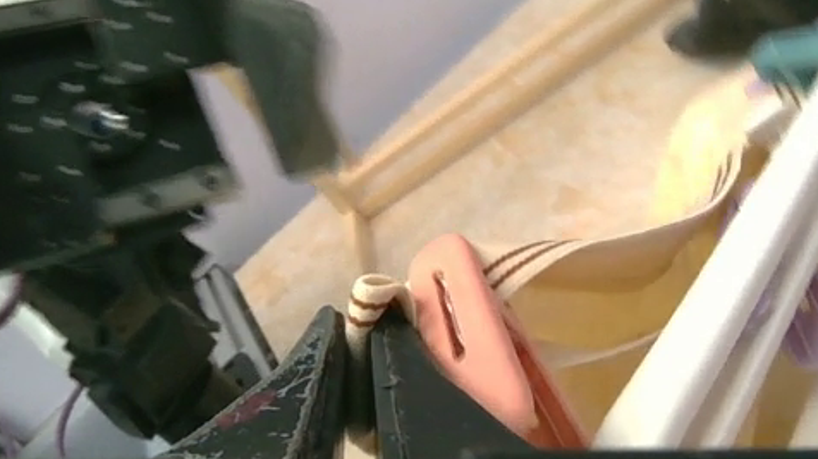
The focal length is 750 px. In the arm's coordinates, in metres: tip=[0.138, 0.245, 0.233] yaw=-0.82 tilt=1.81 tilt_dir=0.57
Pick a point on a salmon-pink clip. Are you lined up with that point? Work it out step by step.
Salmon-pink clip: pixel (466, 324)
Spot straight below the gripper: below the picture
Offset right in the picture ≈ 0.024 m
Offset up in the picture ≈ -0.021 m, after correcting for the viewing angle (in raw pixels, the point is above the landing spot)
Picture right, in the arm's axes = (cos(yaw), sin(yaw)) = (cos(-0.82), sin(-0.82)) = (0.682, -0.731)
Picture up, in the arm's axes = (-sin(yaw), cos(yaw)) = (0.731, 0.682)
Move = offset right × picture right + offset up × picture up = 0.024 × (0.682, -0.731) + (-0.021) × (0.731, 0.682) = (0.001, -0.032) m
Goal = tip + move = (0.138, 0.245) + (0.001, -0.032) = (0.139, 0.213) m
Distance to move = √(0.001² + (-0.032)²) = 0.032 m
Lined up (within 0.02 m)? 0.032 ≥ 0.02, so no
